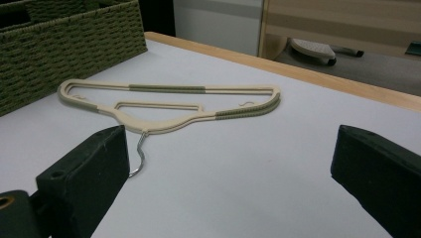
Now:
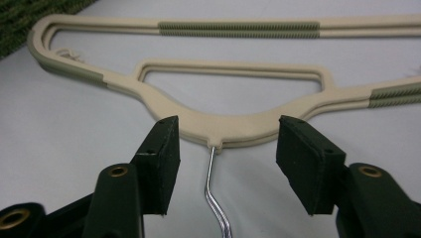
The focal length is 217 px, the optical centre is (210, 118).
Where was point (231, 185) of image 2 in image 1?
[149, 146]
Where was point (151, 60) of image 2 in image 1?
[122, 100]
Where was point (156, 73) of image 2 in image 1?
[125, 107]
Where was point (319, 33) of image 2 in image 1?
[205, 91]
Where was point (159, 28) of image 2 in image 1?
[129, 87]
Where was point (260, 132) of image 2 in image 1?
[166, 127]
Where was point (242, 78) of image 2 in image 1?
[165, 109]
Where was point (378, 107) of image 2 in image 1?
[220, 119]
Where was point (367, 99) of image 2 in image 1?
[214, 115]
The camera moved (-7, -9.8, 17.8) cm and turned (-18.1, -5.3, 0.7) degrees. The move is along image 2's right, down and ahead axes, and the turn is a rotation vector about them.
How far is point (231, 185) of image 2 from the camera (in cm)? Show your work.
In image 1: (149, 146)
Lens distortion: small
Corrected for the turn = (149, 146) rotated by (18.1, 5.3, -0.7) degrees = (170, 78)
Shift in y = 78 - 185 = -107 px
Pixels from centre = 78 - 118 = -40 px
Depth = (focal length × move down - pixels from centre × move ahead) / shift = (217 × (-9.8) - (-40) × 17.8) / (-107) = (-2126.6 - (-712)) / (-107) = -1414.6 / (-107) = 13.2 cm
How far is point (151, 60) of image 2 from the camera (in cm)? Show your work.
In image 1: (122, 100)
Lens distortion: small
Corrected for the turn = (122, 100) rotated by (18.1, 5.3, -0.7) degrees = (138, 30)
Shift in y = 30 - 60 = -30 px
Pixels from centre = 30 - 118 = -88 px
Depth = (focal length × move down - pixels from centre × move ahead) / shift = (217 × (-9.8) - (-88) × 17.8) / (-30) = (-2126.6 - (-1566.4)) / (-30) = -560.2 / (-30) = 18.7 cm
